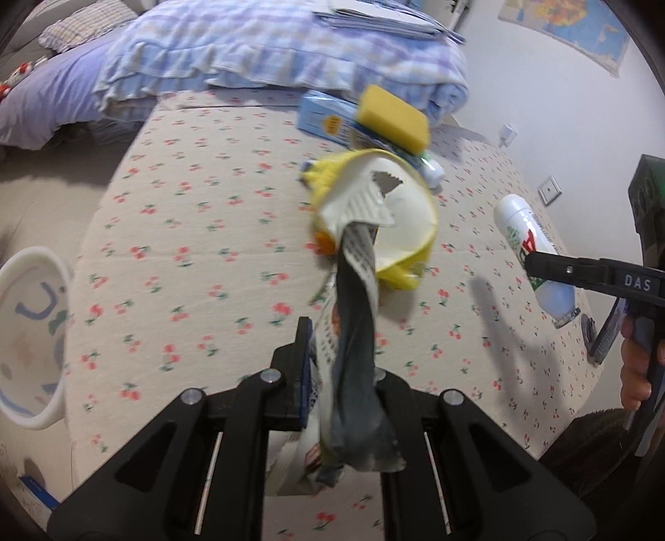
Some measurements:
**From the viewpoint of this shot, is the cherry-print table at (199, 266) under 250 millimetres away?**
Yes

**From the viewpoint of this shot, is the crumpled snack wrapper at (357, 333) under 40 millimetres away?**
No

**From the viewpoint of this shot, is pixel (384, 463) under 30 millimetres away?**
No

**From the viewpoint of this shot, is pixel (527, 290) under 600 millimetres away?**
Yes

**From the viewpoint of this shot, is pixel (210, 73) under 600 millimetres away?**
Yes

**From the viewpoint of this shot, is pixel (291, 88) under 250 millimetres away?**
No

